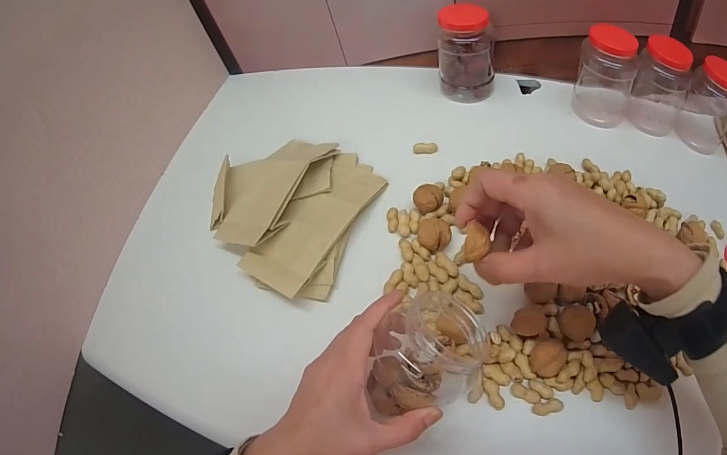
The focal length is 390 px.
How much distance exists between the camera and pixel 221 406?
34.9 cm

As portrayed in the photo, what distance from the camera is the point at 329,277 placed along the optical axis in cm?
38.8

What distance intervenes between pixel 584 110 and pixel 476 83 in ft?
0.487

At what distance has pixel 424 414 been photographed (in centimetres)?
22.6

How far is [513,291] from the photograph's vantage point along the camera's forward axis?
13.64 inches

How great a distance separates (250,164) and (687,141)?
23.97 inches

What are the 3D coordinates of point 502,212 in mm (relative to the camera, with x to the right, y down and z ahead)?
(101, -12, 269)

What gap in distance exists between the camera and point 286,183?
1.507ft

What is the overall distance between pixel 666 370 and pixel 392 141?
1.312 ft

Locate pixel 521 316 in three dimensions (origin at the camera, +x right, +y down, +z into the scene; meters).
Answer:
(0.139, 0.077, 0.314)

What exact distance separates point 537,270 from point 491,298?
0.151 meters

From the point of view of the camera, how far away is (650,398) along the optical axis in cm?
24.7

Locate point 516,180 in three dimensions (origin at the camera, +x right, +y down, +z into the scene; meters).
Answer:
(0.090, -0.029, 0.216)

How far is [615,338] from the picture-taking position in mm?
206

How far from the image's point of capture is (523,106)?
473mm

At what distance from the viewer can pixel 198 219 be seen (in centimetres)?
47.2
